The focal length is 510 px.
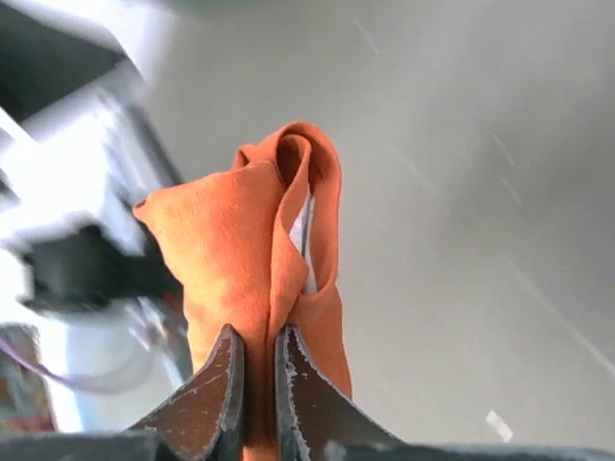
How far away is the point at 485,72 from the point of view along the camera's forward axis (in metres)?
0.283

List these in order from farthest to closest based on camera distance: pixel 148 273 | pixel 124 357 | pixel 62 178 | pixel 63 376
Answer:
pixel 63 376, pixel 62 178, pixel 124 357, pixel 148 273

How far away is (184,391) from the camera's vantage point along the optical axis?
91 millimetres

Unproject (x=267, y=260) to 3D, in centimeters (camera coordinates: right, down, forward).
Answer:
(-1.0, 0.8, 12.9)

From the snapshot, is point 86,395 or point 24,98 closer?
point 24,98

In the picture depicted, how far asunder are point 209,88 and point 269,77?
0.344ft

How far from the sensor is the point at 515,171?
267 mm

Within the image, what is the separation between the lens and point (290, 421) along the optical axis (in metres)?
0.079

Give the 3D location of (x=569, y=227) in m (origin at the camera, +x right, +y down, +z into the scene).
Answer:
(0.122, -0.001, 0.246)

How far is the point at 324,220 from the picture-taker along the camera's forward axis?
0.142m

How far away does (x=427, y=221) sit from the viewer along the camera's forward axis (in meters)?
0.307

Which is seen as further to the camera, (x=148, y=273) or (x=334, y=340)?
(x=148, y=273)

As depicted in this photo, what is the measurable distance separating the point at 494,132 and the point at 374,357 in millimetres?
155

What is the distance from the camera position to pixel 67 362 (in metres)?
0.859

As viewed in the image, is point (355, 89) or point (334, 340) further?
point (355, 89)

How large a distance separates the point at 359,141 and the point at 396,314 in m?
0.118

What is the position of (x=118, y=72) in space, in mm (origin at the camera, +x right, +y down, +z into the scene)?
(-71, -59, 190)

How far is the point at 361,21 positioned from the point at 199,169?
240mm

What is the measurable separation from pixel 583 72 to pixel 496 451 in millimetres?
256

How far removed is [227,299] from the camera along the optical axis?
0.418ft

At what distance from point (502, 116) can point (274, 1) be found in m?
0.242

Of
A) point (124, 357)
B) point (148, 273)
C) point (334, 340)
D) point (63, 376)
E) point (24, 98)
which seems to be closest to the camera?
point (334, 340)

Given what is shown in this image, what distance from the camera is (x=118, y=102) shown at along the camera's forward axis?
2.303ft
